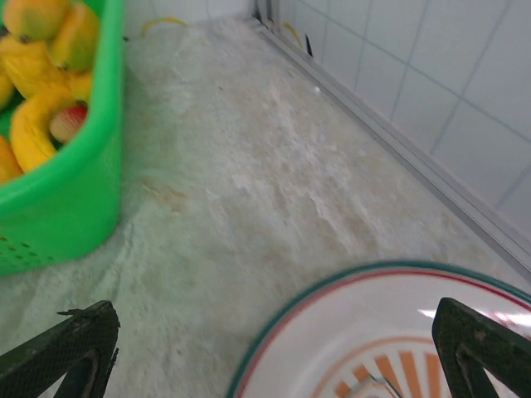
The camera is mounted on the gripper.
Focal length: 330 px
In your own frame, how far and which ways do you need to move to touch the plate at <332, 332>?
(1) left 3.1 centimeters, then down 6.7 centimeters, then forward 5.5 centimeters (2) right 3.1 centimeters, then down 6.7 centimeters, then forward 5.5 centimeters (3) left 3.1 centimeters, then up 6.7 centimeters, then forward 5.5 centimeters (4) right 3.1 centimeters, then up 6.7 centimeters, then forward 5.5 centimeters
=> (2) right 3.1 centimeters, then down 6.7 centimeters, then forward 5.5 centimeters
